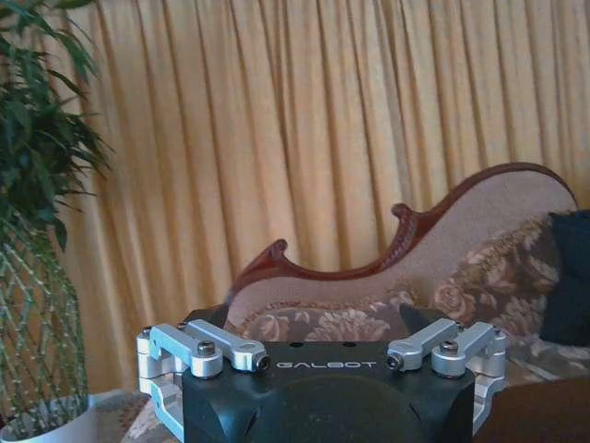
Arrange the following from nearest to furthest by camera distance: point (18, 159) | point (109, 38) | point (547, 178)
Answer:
point (18, 159) → point (547, 178) → point (109, 38)

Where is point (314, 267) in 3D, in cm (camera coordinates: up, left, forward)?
(-24.6, -10.8, 216.5)

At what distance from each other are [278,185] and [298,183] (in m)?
0.122

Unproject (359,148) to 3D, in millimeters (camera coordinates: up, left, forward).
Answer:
(446, -364, 2089)

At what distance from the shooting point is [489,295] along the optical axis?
1.328m

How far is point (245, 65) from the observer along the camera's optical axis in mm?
2053

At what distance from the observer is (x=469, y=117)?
7.030 feet

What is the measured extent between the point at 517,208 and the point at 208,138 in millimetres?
1599

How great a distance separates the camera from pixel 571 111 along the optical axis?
7.107 ft

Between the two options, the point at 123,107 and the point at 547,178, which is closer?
the point at 547,178

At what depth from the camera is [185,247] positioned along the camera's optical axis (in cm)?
212.2

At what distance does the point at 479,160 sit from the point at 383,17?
1006 millimetres

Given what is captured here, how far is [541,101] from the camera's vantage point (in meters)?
2.134

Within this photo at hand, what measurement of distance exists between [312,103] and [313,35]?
1.251 feet

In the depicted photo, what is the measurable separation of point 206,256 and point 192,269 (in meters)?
0.116

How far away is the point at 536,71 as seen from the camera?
6.955 ft

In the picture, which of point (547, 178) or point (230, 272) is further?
point (230, 272)

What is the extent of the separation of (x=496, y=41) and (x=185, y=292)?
2.345 m

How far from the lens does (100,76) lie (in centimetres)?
200.9

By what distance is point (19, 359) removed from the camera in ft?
4.781

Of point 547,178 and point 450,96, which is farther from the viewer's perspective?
point 450,96

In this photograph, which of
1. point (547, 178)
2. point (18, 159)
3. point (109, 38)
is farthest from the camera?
point (109, 38)

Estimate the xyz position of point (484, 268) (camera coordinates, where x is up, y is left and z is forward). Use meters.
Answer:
(-0.161, -0.713, 1.373)
